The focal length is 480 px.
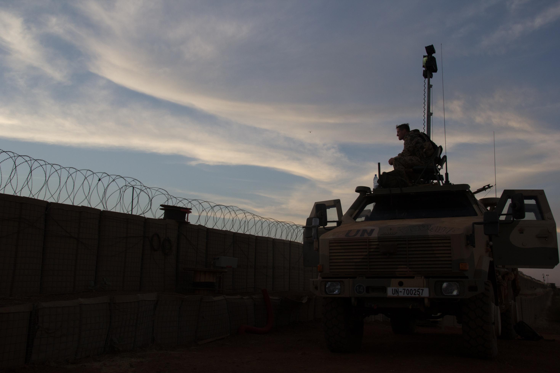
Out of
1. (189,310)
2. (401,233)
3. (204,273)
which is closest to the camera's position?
(401,233)

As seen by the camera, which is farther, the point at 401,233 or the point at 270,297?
the point at 270,297

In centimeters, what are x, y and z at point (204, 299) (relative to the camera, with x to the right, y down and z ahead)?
(-132, 198, 841)

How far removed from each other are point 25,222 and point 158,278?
3335 mm

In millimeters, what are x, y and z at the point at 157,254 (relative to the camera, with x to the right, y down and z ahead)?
(-2619, 1442, 10258)

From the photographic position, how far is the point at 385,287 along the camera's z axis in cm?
644

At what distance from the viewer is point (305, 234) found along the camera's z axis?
7930mm

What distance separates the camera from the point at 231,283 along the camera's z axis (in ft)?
41.5

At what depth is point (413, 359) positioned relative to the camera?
6.74 meters

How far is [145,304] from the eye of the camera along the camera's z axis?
719cm

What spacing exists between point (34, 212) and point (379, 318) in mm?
9836

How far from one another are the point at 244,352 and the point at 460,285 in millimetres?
3479

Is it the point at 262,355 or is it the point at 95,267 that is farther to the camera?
the point at 95,267

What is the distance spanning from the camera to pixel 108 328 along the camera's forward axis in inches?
258

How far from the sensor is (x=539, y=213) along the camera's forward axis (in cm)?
711

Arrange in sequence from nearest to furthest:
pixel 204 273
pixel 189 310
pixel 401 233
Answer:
pixel 401 233
pixel 189 310
pixel 204 273

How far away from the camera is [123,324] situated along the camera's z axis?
267 inches

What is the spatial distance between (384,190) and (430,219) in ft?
3.13

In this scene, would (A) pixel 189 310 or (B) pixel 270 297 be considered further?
(B) pixel 270 297

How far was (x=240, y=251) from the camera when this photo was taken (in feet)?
43.7

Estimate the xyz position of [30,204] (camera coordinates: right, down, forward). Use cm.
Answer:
(-396, 28, 763)

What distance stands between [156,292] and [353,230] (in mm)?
3284

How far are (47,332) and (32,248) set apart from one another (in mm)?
2403
